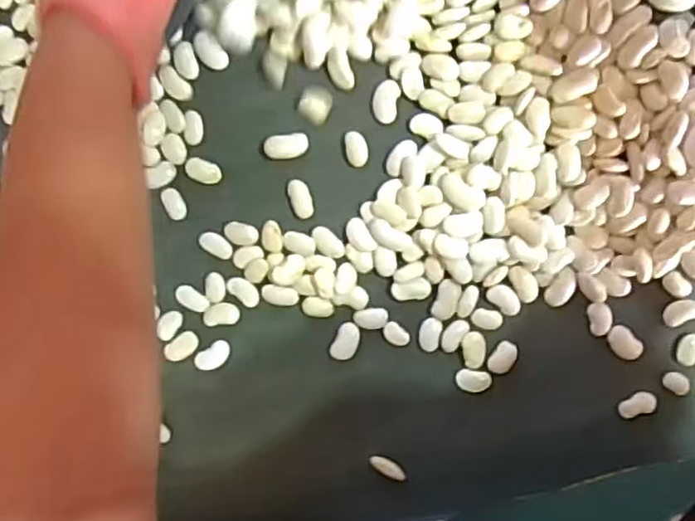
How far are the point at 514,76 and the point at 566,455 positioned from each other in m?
0.221

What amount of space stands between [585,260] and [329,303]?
148 mm

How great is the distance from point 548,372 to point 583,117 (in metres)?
0.147

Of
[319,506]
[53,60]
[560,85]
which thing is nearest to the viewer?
[53,60]

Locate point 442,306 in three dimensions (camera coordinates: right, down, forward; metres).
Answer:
(0.055, 0.027, 0.373)

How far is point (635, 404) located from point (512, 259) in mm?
114

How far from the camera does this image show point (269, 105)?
0.363 meters

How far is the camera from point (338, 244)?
37.2cm

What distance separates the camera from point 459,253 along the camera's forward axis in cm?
35.9

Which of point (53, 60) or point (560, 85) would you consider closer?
point (53, 60)

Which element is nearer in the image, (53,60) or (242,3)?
(53,60)

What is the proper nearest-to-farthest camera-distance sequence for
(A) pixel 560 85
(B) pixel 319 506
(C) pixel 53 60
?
(C) pixel 53 60
(A) pixel 560 85
(B) pixel 319 506

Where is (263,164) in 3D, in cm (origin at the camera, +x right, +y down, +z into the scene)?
(-4.9, -5.5, 37.0)

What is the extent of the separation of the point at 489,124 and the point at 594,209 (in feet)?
0.245

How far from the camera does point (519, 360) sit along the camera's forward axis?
14.80 inches

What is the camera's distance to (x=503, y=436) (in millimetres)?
379

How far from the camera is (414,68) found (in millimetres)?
353

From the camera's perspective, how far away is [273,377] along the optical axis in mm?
388

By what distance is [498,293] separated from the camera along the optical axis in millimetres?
371

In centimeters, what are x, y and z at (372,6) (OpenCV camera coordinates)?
(1.3, -13.5, 34.1)

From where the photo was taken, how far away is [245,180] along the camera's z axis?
14.66 inches

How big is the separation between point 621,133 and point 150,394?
0.274 m

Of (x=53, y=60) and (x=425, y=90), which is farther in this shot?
(x=425, y=90)
